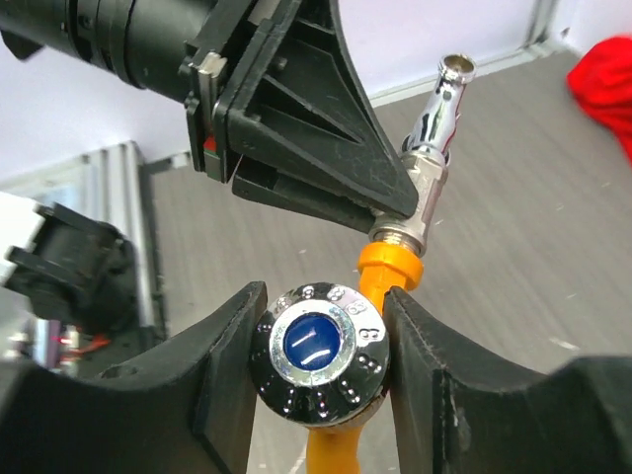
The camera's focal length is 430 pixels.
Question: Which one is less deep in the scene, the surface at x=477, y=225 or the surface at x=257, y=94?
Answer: the surface at x=257, y=94

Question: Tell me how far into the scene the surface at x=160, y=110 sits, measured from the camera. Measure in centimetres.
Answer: 66.2cm

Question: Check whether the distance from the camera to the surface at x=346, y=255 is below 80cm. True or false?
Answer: true

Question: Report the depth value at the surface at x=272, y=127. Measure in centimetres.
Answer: 16.8cm

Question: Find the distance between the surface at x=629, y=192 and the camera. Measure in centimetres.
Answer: 49.4cm

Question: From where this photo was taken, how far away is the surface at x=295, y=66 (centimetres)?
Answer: 17.8cm

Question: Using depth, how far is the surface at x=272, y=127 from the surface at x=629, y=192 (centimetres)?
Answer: 51.1cm

